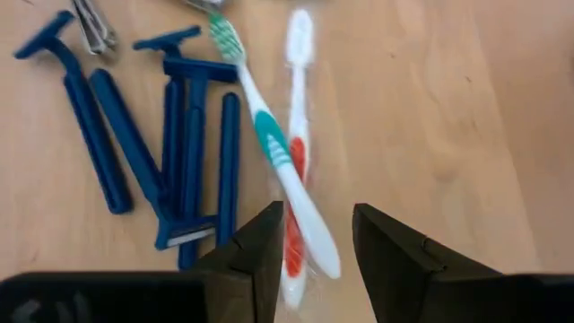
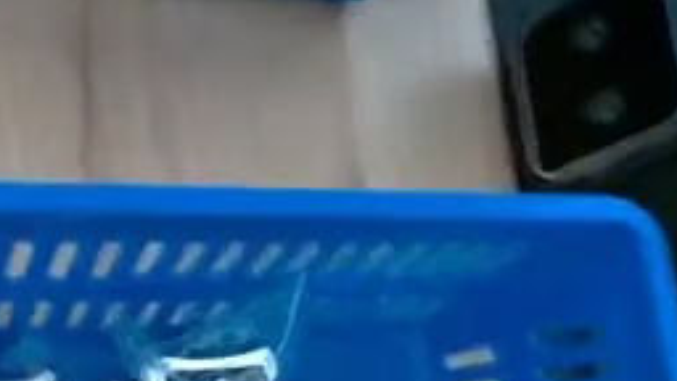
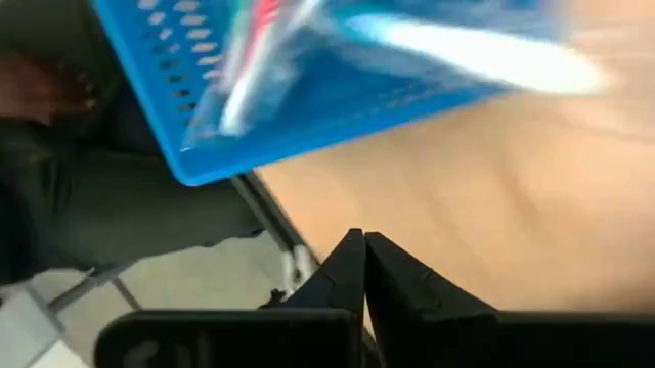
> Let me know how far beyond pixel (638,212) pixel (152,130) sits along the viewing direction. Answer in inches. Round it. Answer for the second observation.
Something like 1in.
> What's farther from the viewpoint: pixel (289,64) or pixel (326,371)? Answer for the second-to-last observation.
Probably pixel (289,64).
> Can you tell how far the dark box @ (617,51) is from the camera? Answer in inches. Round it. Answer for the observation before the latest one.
The camera is 8in from the dark box @ (617,51).
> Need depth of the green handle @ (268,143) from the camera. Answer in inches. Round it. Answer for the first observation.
About 6in from the camera.
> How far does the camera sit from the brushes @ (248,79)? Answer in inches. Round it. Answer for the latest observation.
About 7in from the camera.
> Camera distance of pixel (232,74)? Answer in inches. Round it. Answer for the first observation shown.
Somewhere near 7in.
